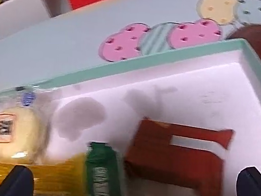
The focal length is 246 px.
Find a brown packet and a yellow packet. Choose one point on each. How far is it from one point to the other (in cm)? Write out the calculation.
Brown packet: pixel (180, 161), depth: about 16.5 cm
Yellow packet: pixel (60, 178), depth: about 15.9 cm
Difference in the image plane: about 8.5 cm
Depth difference = 16.5 - 15.9 = 0.6 cm
Total distance = sqrt(difference in the image plane^2 + depth difference^2) = sqrt(8.5^2 + 0.6^2) = 8.5 cm
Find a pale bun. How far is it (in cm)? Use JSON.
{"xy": [13, 129], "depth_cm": 19.4}
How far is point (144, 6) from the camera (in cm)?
33.0
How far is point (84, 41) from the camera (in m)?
0.311
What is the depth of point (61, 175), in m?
0.161
